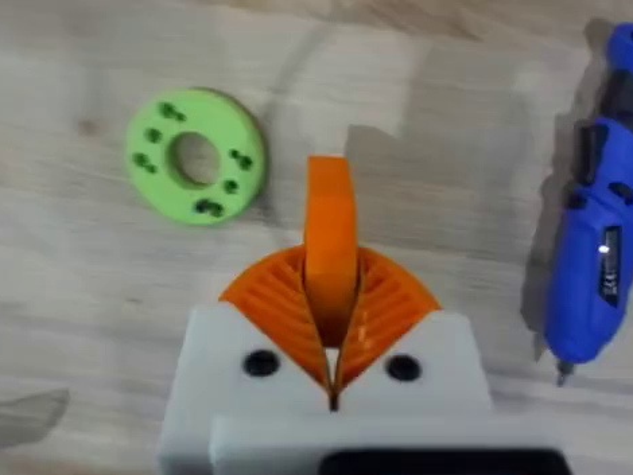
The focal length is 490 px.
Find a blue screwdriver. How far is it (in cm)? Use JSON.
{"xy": [630, 140], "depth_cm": 27.5}
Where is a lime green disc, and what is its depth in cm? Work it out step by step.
Position in the image: (194, 109)
Endpoints: (146, 105), (246, 205)
Apparent size = sqrt((246 - 146)^2 + (205 - 105)^2) = 141 px
Physical size ≈ 8.7 cm
Distance = focal length * physical size / apparent size = 490 * 8.7 / 141 = 30.2 cm
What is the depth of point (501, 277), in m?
0.344
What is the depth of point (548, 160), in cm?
31.6
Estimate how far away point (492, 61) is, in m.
0.300
